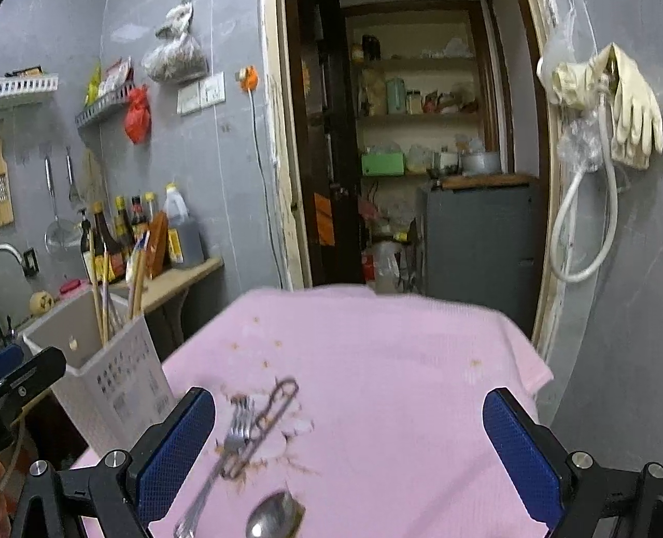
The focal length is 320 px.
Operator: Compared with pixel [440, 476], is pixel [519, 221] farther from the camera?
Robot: Yes
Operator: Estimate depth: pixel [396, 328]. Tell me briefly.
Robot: About 447 mm.
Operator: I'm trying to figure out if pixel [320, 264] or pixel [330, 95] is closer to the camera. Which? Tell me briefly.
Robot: Pixel [320, 264] is nearer.
